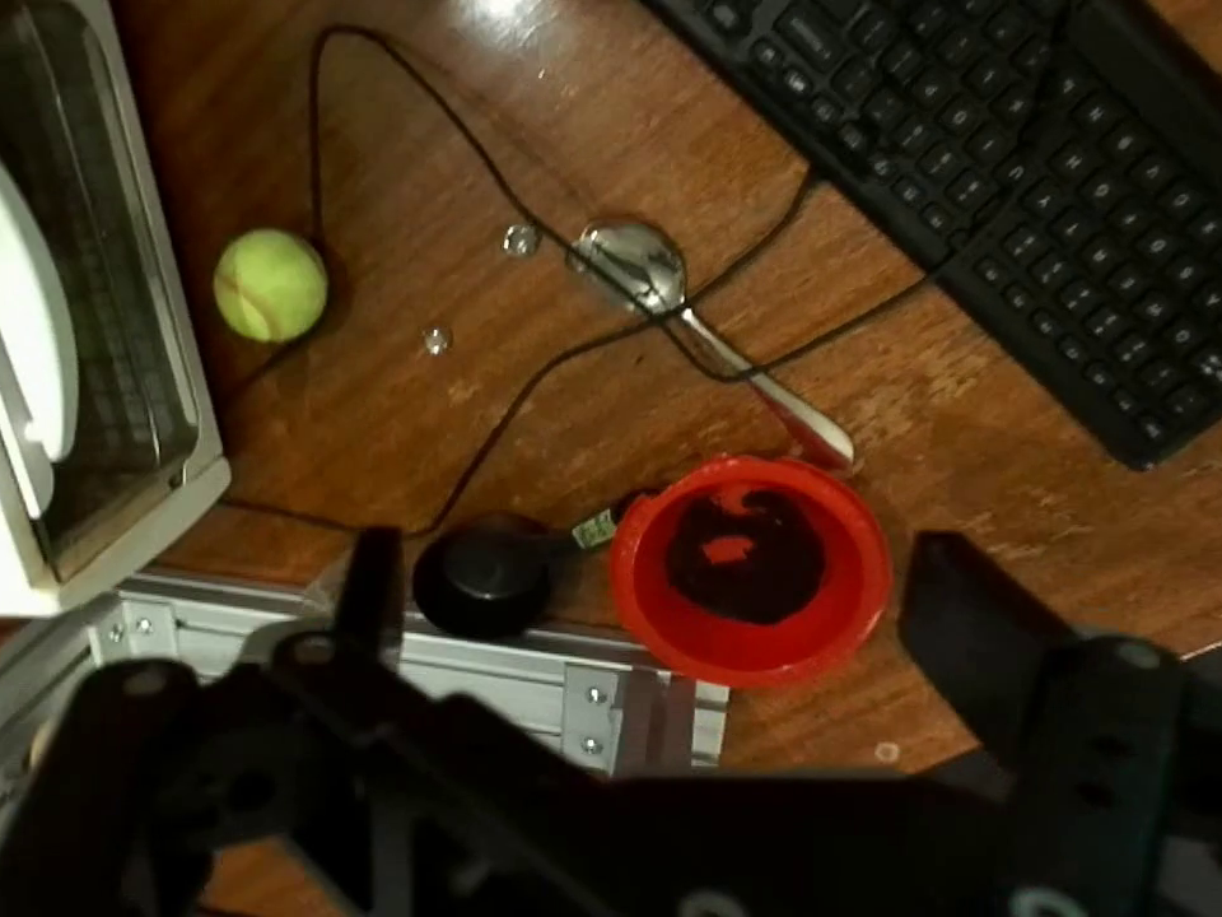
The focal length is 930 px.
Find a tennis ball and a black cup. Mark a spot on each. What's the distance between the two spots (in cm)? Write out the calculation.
Tennis ball: pixel (273, 285), depth ≈ 51.0 cm
Black cup: pixel (488, 573), depth ≈ 61.0 cm
Offset in the image plane ≈ 20.7 cm
Depth offset = 61.0 - 51.0 = 10.0 cm
Distance = √(offset in the image plane² + depth offset²) = √(20.7² + 10.0²) = 23.0 cm
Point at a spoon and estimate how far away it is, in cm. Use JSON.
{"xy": [651, 255], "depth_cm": 49.9}
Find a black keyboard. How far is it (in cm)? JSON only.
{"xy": [1052, 215], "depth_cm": 43.9}
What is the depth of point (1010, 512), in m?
0.520
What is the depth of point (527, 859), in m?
0.077
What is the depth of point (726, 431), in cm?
53.8
